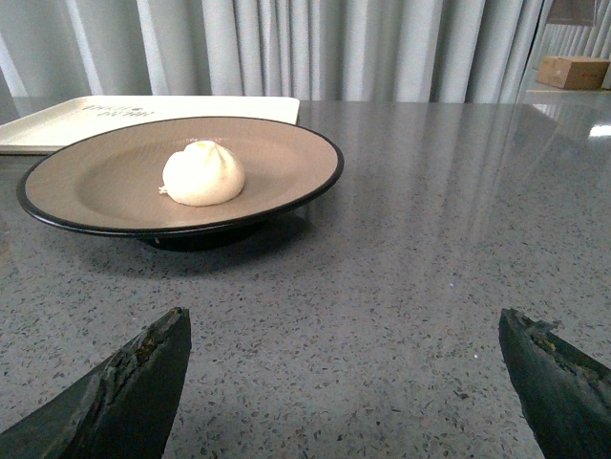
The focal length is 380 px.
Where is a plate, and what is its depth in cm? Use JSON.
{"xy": [96, 186], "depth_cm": 28.3}
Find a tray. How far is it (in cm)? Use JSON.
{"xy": [41, 133], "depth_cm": 49.9}
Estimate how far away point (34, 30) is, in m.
0.681
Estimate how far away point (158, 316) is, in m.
0.204
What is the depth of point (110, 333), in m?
0.194
